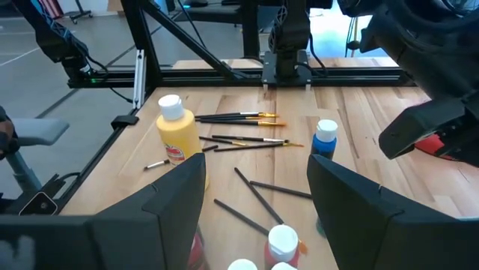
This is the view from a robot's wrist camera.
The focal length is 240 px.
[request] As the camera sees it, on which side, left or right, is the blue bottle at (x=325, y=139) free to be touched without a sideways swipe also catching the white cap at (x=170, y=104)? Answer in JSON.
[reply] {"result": "right"}
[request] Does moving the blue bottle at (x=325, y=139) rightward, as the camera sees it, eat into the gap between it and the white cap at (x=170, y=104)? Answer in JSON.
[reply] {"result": "no"}
